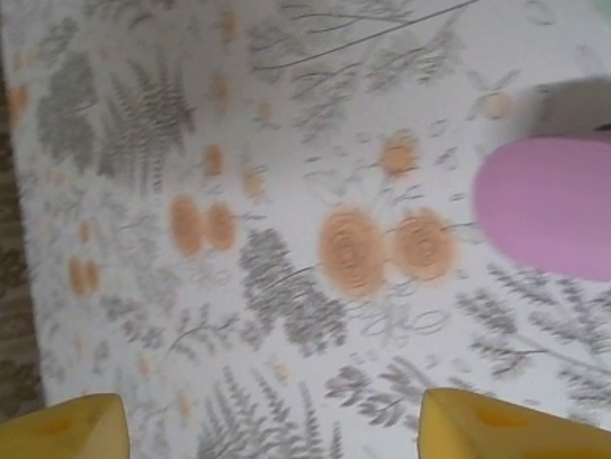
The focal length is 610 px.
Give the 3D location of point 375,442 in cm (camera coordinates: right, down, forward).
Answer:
(3.2, 9.8, 29.3)

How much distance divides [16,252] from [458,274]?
0.636 meters

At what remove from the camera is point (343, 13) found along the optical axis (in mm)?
265

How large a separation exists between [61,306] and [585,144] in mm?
544

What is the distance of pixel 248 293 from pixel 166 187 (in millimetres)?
104

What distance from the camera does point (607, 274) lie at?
17.7cm

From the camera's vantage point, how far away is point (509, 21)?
0.209m

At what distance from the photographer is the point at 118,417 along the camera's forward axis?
9.0 centimetres

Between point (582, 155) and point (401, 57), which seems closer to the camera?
point (582, 155)

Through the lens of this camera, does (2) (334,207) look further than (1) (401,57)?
Yes

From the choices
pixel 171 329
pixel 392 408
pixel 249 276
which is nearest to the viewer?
pixel 392 408

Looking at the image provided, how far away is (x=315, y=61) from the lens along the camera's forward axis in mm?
282

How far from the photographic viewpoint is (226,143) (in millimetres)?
346

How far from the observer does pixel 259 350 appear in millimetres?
351

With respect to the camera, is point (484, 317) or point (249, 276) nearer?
point (484, 317)

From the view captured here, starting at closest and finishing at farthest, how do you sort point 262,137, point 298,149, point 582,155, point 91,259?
1. point 582,155
2. point 298,149
3. point 262,137
4. point 91,259

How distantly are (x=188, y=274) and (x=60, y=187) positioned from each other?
23.0cm

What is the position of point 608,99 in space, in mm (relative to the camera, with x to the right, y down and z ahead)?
(93, -40, 191)

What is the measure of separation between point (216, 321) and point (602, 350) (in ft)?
0.761

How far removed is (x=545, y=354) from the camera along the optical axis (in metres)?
0.221

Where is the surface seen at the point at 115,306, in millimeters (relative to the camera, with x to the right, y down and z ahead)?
(-156, 63, 498)

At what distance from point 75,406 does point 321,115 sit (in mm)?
218

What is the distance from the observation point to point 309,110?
0.291 meters
